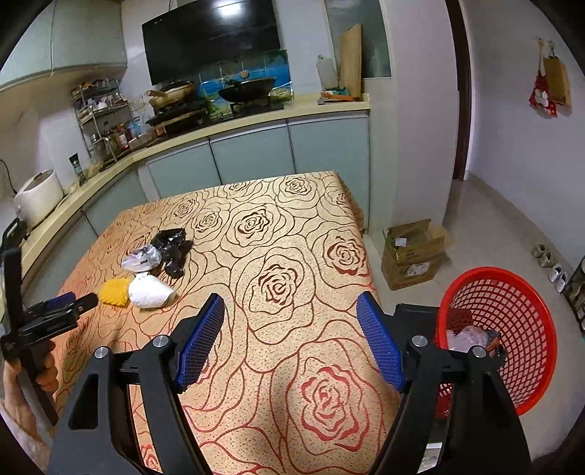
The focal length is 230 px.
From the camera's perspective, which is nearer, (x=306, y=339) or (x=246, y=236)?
(x=306, y=339)

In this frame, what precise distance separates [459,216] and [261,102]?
153.2 cm

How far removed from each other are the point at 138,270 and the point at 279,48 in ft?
4.554

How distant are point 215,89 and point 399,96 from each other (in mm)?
1157

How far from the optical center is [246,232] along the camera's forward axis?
35.5cm

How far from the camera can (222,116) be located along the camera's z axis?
1.081m

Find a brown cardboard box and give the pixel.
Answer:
[413,252]

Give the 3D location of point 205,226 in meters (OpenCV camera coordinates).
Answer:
(-0.157, -0.025, 0.394)

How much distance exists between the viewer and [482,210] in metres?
1.316

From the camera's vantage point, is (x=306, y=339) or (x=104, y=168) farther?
(x=104, y=168)

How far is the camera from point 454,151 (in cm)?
72.5

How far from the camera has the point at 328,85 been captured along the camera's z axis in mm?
1155

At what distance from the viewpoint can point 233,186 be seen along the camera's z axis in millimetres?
510

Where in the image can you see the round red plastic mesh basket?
(512, 329)

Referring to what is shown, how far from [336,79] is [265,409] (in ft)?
4.946

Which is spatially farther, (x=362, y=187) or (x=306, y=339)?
(x=362, y=187)

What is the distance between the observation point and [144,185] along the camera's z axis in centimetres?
98.3

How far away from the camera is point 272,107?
0.982 meters

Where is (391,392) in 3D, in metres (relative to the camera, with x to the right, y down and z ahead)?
(0.085, 0.129, 0.143)
